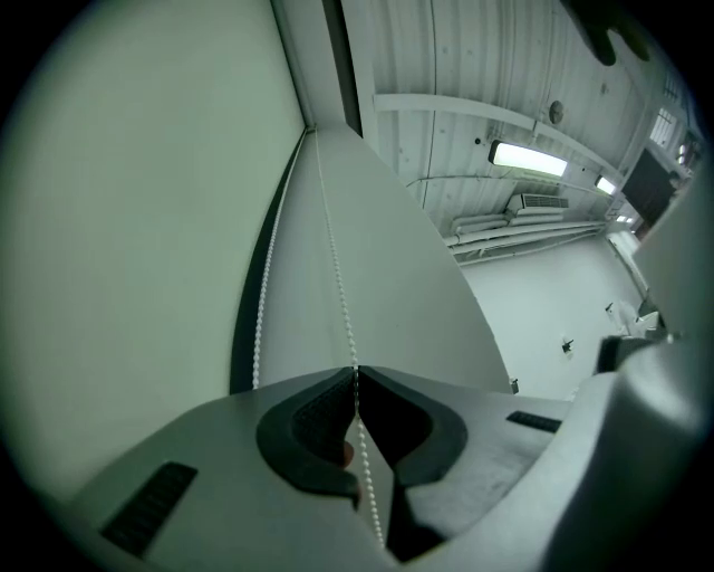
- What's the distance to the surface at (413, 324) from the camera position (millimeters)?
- about 154 millimeters
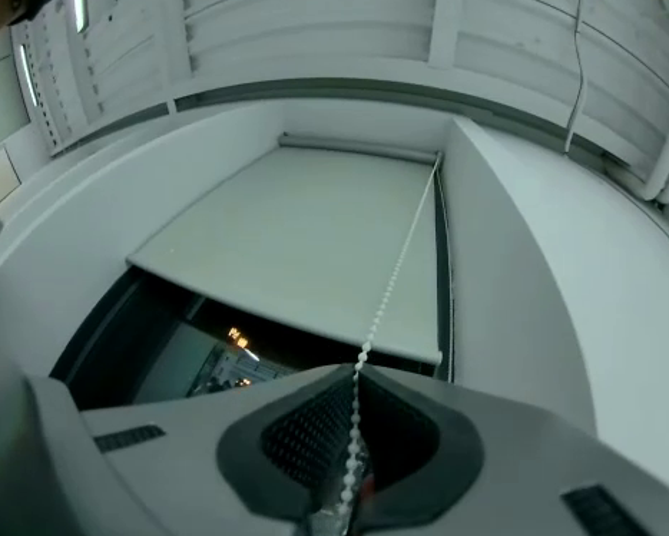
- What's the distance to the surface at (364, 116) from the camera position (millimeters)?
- about 802 millimeters
